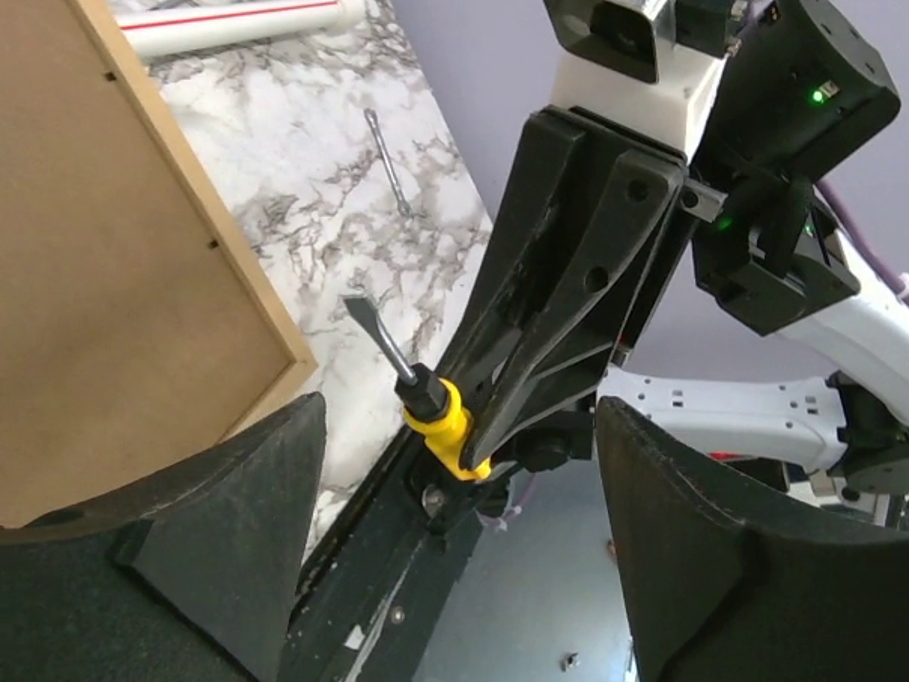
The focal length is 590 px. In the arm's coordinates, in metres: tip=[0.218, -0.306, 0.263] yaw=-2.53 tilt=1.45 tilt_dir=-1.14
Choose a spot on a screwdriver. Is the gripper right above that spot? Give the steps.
Screwdriver: at (437, 416)
Going straight down, the gripper lands at: (20, 510)
Gap right in the picture ≈ 0.025 m
Gap up in the picture ≈ 0.010 m
Picture right, in the arm's axes = (cos(yaw), sin(yaw)) = (cos(-2.53), sin(-2.53)) = (-0.819, -0.574)
Picture up, in the arm's axes = (-sin(yaw), cos(yaw)) = (0.574, -0.819)
Move = gap right × picture right + gap up × picture up = 0.025 × (-0.819, -0.574) + 0.010 × (0.574, -0.819) = (-0.015, -0.023) m
Goal = tip + move = (0.218, -0.306) + (-0.015, -0.023) = (0.203, -0.329) m
Length of the move = √((-0.015)² + (-0.023)²) = 0.027 m
Lined up (within 0.02 m)? 0.027 ≥ 0.02, so no
